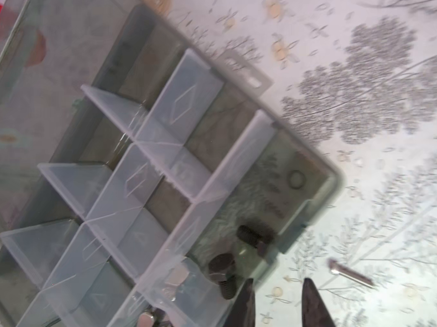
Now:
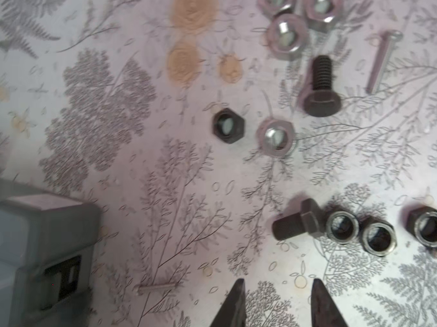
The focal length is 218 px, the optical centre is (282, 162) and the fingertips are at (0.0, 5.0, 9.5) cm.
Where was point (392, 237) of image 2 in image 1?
out of view
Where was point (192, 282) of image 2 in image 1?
[388, 291]
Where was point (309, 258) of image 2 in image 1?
out of view
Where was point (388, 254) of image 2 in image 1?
out of view
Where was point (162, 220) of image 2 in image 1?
[388, 222]
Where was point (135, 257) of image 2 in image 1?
[340, 237]
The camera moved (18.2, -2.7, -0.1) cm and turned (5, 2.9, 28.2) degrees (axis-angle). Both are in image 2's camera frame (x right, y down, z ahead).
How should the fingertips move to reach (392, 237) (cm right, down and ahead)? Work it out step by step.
In image 1: out of view, so can't triangulate
Depth ≈ 13.4 cm
Right of the camera ≈ 6.8 cm
Down from the camera ≈ 4.3 cm
From the fingertips = (right, down, depth) − fingertips = (6.8, 4.3, 13.4) − (0.0, 5.0, 9.5) = (6.8, -0.7, 3.9) cm
Would closing now pinch that exact spot? no
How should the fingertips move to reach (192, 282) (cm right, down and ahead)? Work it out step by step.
In image 1: (388, 291)
Lens distortion: small
Corrected for the turn = (388, 291) rotated by (-5, -2.9, -28.2) degrees = (432, 247)
Parallax in x = 432 − 192 = 240 px
Pixels from centre = 432 − 282 = 150 px
Depth = (focal length × move right − pixels from centre × move ahead) ÷ parallax = (218 × 18.2 − 150 × (-0.1)) ÷ 240 = (3967.6 − (-15)) ÷ 240 = 3982.6 ÷ 240 = 16.6 cm
Right of the camera ≈ -6.9 cm
Down from the camera ≈ 8.5 cm
From the fingertips = (right, down, depth) − fingertips = (-6.9, 8.5, 16.6) − (0.0, 5.0, 9.5) = (-6.9, 3.5, 7.1) cm
Would closing now pinch that exact spot? no
